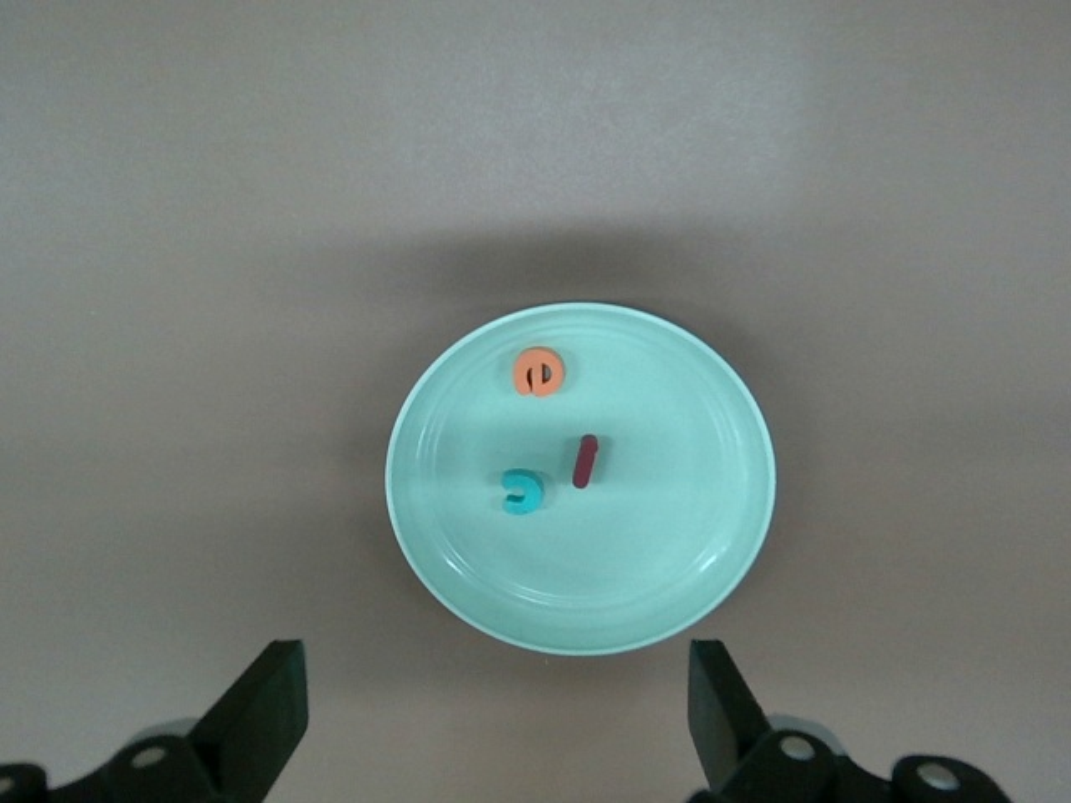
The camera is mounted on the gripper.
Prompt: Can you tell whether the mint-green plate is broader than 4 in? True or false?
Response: True.

